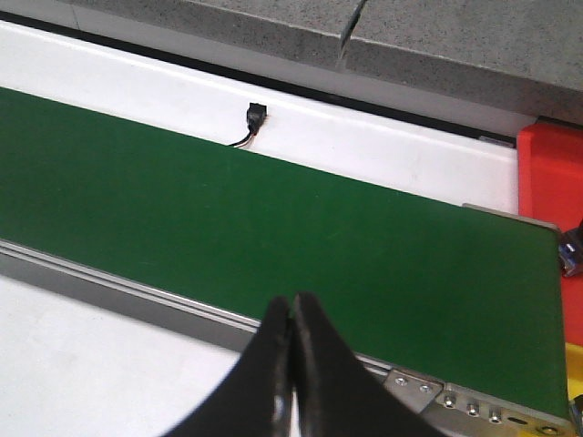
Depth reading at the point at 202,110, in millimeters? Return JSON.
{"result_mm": 535}
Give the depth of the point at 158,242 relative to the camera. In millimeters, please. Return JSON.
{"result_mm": 338}
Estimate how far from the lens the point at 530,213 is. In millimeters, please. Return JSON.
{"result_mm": 425}
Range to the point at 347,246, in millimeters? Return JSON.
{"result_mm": 344}
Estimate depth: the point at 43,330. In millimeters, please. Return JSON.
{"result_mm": 364}
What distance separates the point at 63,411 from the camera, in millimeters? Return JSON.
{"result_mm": 327}
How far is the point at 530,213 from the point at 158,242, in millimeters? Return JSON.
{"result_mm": 338}
